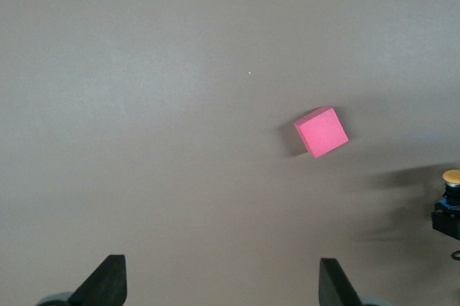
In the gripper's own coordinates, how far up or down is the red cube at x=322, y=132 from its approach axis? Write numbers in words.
up: sixty-one millimetres
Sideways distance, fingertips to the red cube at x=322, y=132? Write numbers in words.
right: one hundred thirty-three millimetres
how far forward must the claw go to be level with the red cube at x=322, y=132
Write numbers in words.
three hundred sixty-two millimetres
